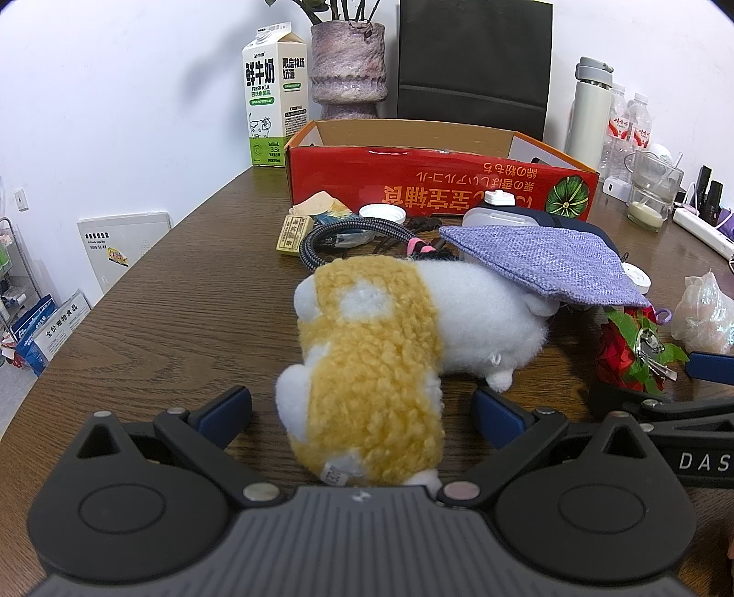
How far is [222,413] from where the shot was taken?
0.111 metres

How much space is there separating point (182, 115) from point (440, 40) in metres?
0.575

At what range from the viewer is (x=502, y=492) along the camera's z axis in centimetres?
5.7

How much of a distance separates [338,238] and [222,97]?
59.4 centimetres

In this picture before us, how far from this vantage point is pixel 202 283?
238 mm

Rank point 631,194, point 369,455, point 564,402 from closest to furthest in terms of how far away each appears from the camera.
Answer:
point 369,455, point 564,402, point 631,194

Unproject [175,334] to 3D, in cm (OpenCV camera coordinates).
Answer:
(-12.0, 1.7, 19.5)

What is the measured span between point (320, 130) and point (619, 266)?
437mm

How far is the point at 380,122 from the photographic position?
46.0 centimetres

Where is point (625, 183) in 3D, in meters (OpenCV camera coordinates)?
(0.490, -0.232, 0.472)

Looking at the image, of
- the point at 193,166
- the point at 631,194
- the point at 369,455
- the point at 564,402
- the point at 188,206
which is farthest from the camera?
the point at 188,206

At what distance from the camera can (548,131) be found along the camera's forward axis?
1.855 feet

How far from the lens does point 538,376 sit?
0.169m

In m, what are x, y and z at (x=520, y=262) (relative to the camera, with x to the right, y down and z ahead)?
(0.075, -0.022, 0.153)

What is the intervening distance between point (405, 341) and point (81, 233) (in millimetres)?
1210

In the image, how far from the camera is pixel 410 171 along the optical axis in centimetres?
29.3

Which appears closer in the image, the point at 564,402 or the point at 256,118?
the point at 564,402

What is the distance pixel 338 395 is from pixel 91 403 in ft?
0.529

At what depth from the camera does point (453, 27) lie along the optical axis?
0.400 meters

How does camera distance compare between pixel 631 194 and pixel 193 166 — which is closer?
pixel 631 194

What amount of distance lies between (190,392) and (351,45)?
0.529 metres

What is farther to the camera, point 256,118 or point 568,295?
point 256,118

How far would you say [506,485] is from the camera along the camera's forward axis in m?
0.062
